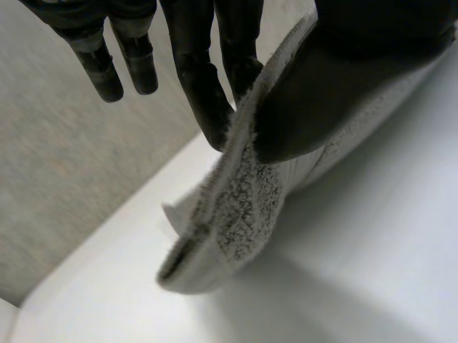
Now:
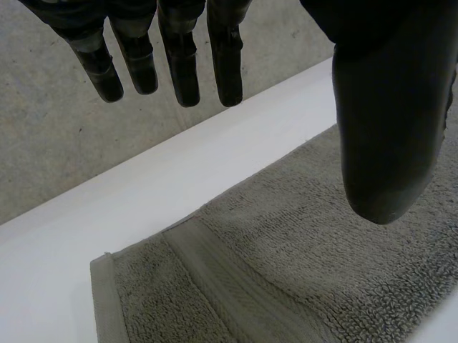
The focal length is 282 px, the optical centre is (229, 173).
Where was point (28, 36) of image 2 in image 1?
[52, 83]
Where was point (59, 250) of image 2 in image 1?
[131, 261]
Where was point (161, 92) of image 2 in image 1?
[173, 98]
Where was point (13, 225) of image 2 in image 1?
[84, 249]
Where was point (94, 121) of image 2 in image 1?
[124, 142]
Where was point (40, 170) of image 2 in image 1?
[91, 197]
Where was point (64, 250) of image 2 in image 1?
[136, 260]
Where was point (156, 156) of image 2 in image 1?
[187, 160]
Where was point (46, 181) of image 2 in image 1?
[99, 205]
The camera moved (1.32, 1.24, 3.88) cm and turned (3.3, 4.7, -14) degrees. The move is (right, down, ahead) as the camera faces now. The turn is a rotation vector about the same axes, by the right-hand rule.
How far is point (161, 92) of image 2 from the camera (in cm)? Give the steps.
In image 1: (173, 98)
Lens distortion: small
With the camera's turn undone = (173, 98) rotated by (-3.3, -4.7, 14) degrees = (168, 100)
Parallax in y = 100 − 92 = 8 px, too small to triangulate
Depth by eye ≈ 64.2 cm
